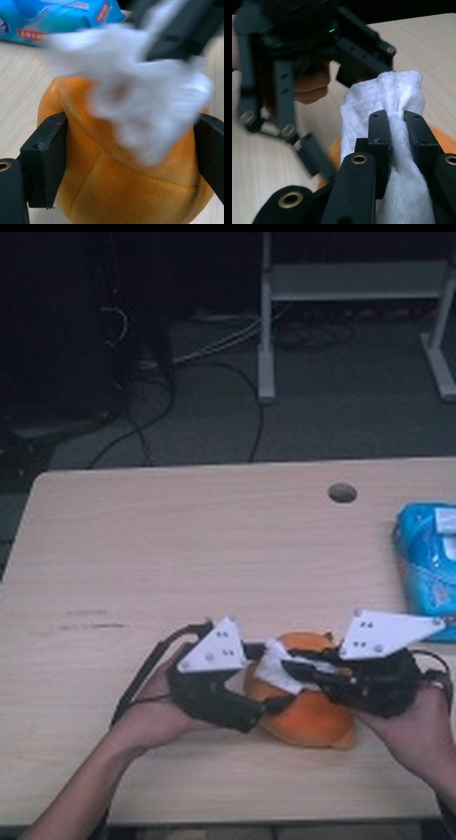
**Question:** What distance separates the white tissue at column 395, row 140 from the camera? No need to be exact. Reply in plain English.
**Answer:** I'd estimate 8 centimetres.

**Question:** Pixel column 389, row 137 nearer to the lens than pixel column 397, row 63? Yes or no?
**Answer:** yes

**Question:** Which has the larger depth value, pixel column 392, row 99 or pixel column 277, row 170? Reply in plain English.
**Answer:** Looks like pixel column 277, row 170.

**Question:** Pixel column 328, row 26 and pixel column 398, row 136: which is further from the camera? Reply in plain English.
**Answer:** Pixel column 328, row 26 is further.

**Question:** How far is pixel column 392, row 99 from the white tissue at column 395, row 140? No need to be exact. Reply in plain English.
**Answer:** Just about 3 centimetres.

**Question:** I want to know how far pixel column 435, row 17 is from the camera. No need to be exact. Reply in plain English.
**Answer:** The camera is 54 centimetres from pixel column 435, row 17.

